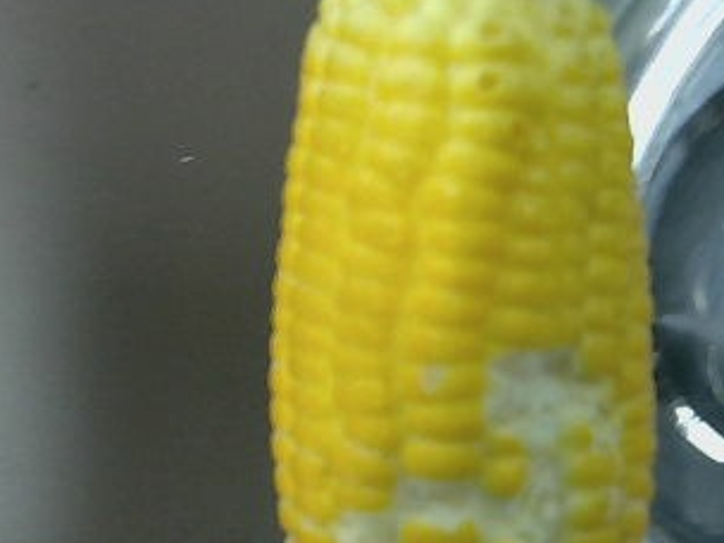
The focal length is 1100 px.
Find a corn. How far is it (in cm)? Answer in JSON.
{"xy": [463, 341], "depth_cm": 12.4}
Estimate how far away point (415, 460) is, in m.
0.126
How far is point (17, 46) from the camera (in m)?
0.334
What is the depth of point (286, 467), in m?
0.142
